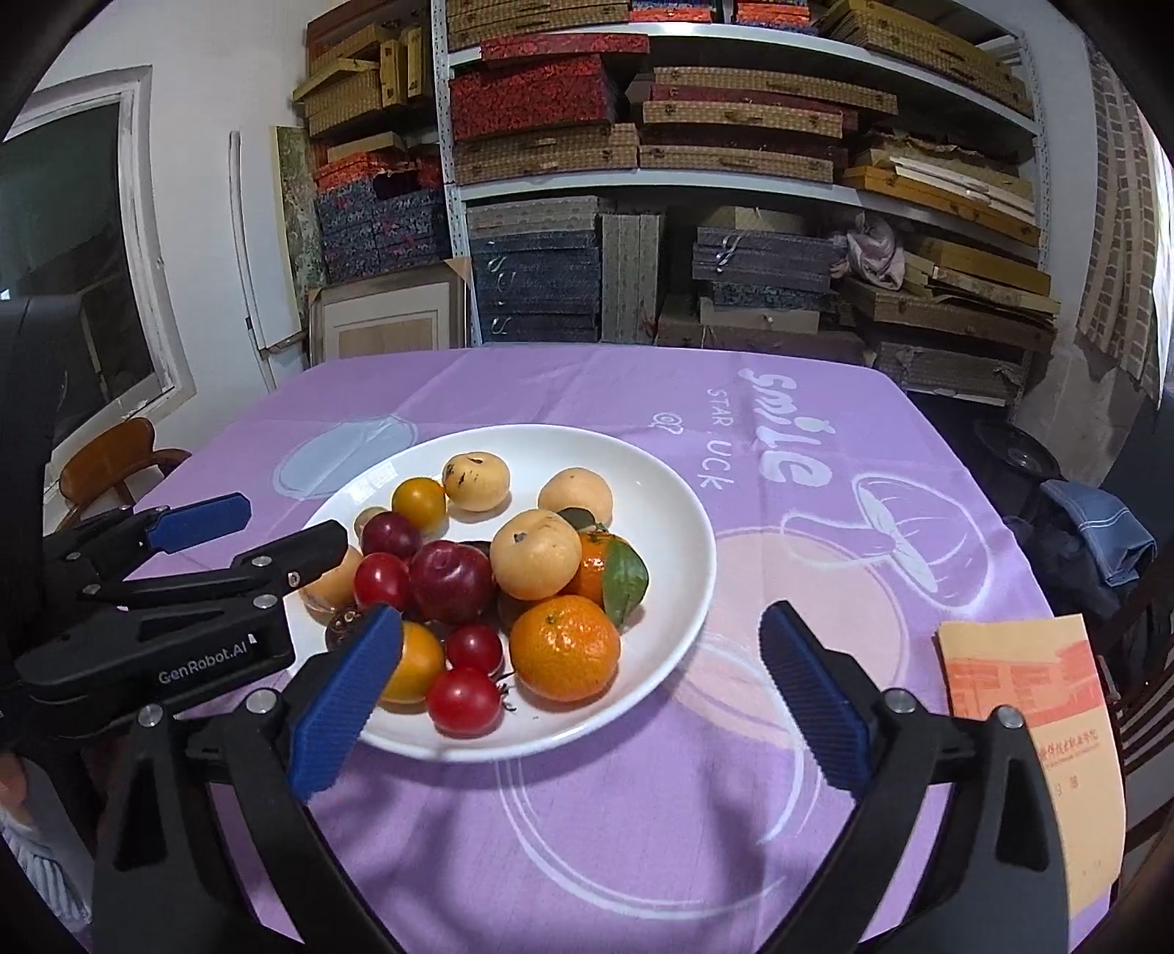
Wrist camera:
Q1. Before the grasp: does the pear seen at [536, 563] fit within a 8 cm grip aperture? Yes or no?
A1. Yes.

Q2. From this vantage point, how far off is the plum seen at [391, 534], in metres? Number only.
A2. 0.231

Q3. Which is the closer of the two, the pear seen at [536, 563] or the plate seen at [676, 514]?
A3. pear

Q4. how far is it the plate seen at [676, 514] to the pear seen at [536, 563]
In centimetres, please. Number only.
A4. 10.9

